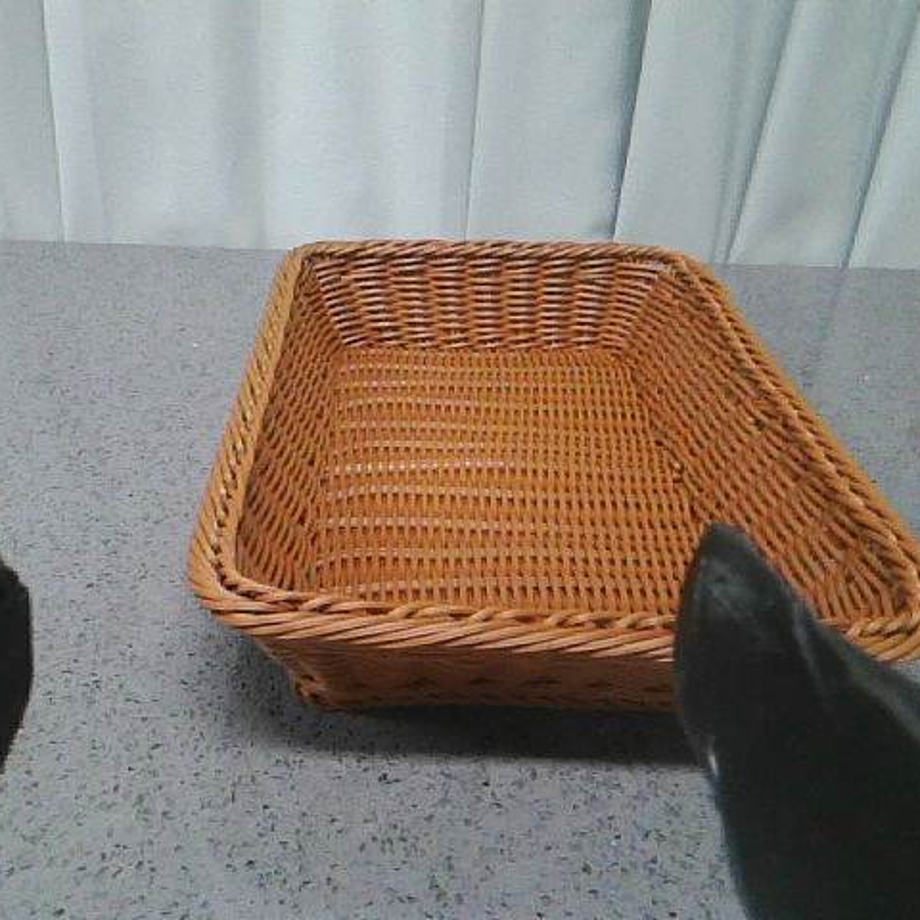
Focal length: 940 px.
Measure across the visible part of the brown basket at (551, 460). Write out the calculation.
Physical size ≈ 24.2 cm
Edge pixels: (212, 473), (867, 476)
Size in pixels = √((867 - 212)² + (476 - 473)²) = 655 px
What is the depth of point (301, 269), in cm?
53.9
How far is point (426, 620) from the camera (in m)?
0.28
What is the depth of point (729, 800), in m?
0.09
